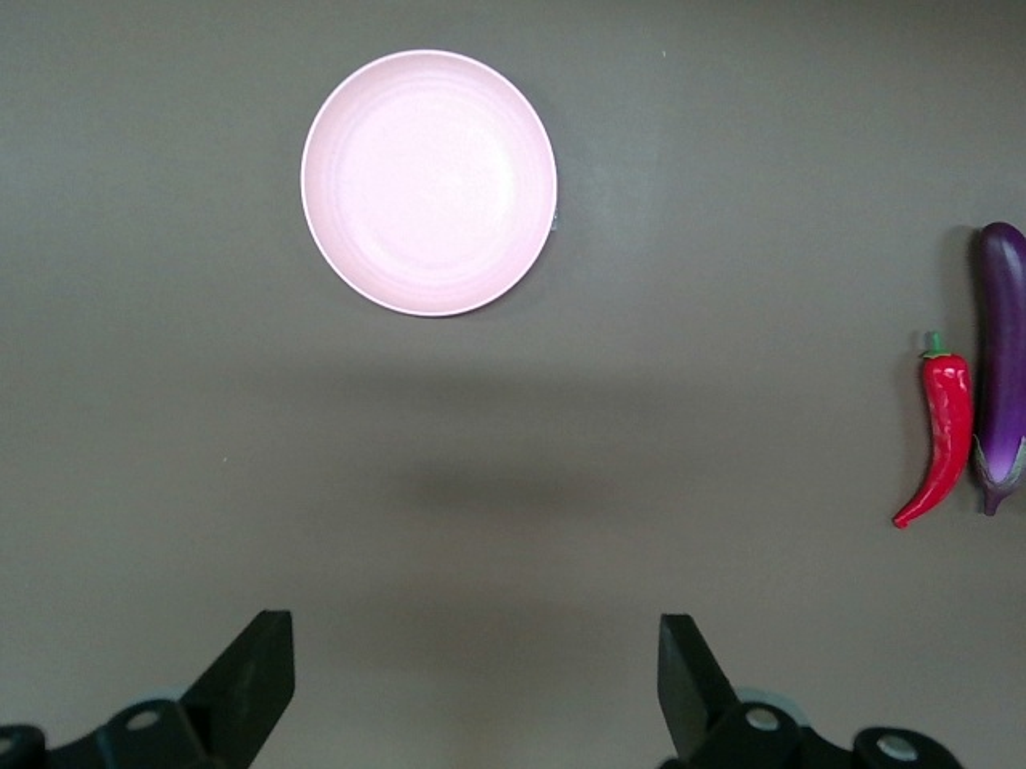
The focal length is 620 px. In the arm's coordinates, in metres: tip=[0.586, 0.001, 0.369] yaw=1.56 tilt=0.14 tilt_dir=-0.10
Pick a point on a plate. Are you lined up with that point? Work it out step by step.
Plate: pixel (428, 164)
Going straight down, the gripper lands at: (511, 366)
Error right in the picture ≈ -0.063 m
Error up in the picture ≈ 0.164 m
Picture right, in the arm's axes = (cos(yaw), sin(yaw)) = (cos(1.56), sin(1.56)) = (0.011, 1.000)
Picture up, in the arm's axes = (-sin(yaw), cos(yaw)) = (-1.000, 0.011)
Move = error right × picture right + error up × picture up = -0.063 × (0.011, 1.000) + 0.164 × (-1.000, 0.011) = (-0.165, -0.061) m
New position = tip + move = (0.586, 0.001) + (-0.165, -0.061) = (0.421, -0.060) m
Length of the move = √((-0.165)² + (-0.061)²) = 0.176 m
Lined up (within 0.02 m)? 0.176 ≥ 0.02, so no
